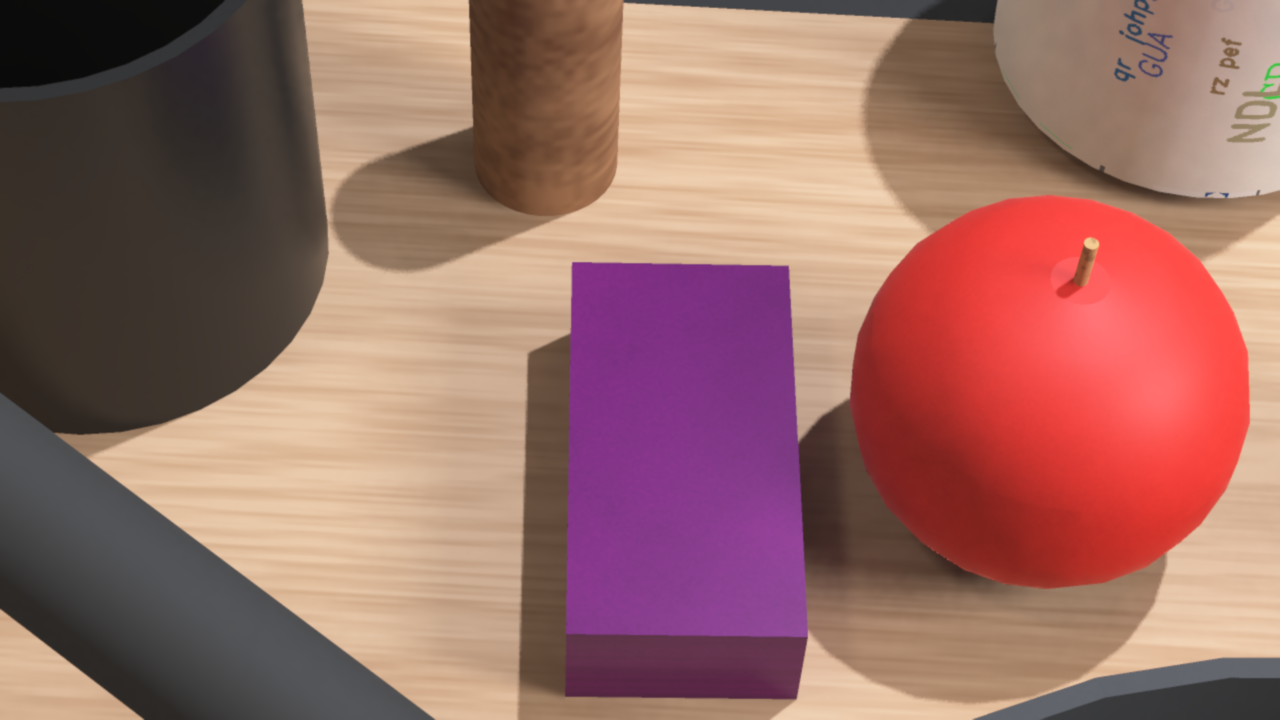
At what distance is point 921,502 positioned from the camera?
422 mm

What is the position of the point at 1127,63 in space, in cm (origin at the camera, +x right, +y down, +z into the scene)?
(9.7, -5.9, 48.0)

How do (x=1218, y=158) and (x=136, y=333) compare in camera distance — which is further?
(x=1218, y=158)

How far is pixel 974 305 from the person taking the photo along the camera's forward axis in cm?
41.3

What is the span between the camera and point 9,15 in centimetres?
49.0

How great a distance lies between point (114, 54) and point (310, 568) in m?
0.13

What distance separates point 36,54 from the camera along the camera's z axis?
19.73 inches

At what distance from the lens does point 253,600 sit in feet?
0.99

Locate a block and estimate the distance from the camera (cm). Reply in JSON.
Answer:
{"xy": [683, 484], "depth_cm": 43.7}

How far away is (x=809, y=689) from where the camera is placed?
439 millimetres

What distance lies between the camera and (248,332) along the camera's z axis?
46.4 centimetres

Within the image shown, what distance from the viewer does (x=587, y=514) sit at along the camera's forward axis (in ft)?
1.42

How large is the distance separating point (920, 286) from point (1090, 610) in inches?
2.93

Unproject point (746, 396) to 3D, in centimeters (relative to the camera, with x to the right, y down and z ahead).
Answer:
(2.0, 0.7, 44.9)

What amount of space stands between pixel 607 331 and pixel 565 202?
5.2 centimetres

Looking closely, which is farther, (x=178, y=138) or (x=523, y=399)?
(x=523, y=399)

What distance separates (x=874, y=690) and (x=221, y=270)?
14.2 cm
